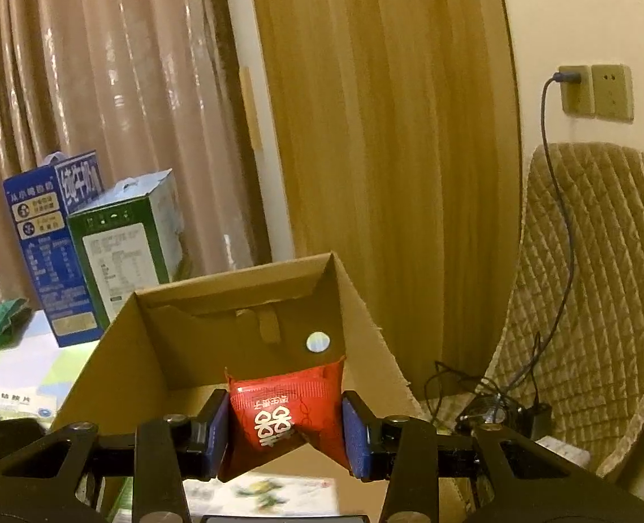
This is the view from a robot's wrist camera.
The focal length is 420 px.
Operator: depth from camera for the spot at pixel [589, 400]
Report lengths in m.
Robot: 0.554
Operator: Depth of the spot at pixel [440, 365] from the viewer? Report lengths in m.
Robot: 0.908
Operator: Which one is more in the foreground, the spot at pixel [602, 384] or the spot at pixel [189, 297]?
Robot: spot at pixel [189, 297]
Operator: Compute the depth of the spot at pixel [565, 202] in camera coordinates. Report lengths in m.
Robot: 0.613
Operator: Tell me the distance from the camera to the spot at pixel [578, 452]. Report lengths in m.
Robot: 0.551
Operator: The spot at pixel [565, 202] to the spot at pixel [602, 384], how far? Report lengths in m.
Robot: 0.294
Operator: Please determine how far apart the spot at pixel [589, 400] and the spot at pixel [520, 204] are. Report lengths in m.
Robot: 0.427
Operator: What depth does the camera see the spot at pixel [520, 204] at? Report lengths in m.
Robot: 0.820
